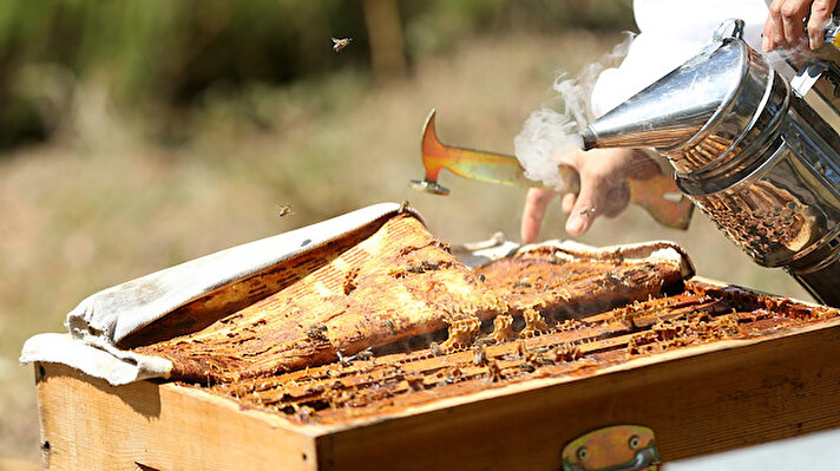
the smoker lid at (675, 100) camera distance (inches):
48.2
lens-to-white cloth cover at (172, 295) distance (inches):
49.7
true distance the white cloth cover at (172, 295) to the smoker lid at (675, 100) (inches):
17.5
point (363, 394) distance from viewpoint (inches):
43.9
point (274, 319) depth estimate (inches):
49.8
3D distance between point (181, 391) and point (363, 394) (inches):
5.4
